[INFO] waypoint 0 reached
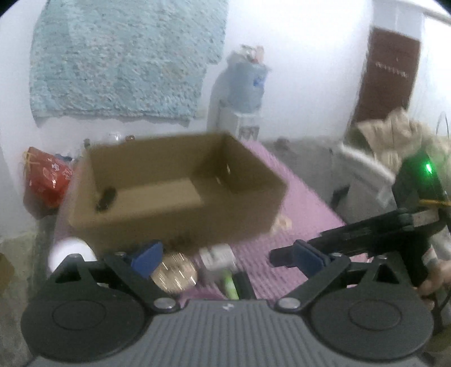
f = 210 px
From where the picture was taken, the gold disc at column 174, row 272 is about 0.250 m away.
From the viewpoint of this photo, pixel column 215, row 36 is 1.292 m away.
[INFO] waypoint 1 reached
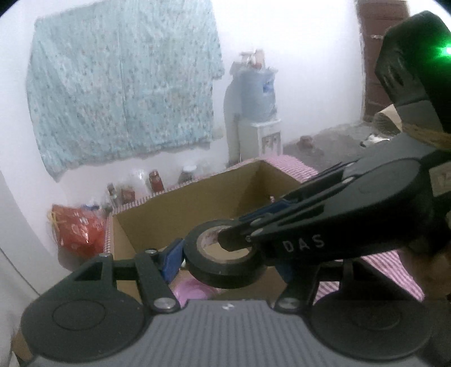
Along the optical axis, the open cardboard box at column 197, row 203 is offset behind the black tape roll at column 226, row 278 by 0.304 m.
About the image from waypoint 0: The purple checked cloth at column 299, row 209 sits 0.455 m from the camera.
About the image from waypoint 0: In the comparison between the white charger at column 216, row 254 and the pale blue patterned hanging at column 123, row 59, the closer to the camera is the white charger.
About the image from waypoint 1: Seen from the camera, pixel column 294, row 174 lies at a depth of 0.597 m.
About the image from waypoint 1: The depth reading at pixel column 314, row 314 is 0.053 m.
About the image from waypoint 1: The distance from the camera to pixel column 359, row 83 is 2.133 m.
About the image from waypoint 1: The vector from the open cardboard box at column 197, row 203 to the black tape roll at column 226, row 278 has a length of 0.311 m.
